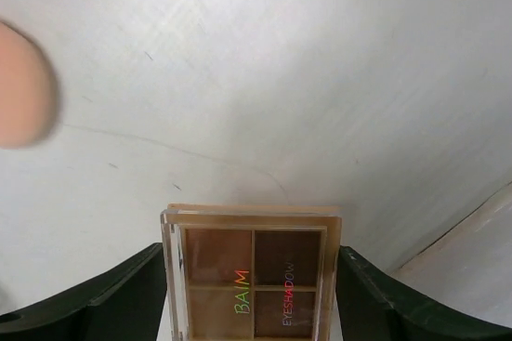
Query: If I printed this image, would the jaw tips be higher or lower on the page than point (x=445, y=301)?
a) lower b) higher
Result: b
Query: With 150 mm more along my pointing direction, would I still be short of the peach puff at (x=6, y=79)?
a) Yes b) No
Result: b
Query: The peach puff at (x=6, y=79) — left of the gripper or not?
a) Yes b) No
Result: a
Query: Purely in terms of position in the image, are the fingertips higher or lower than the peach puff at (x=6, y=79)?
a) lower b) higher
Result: a
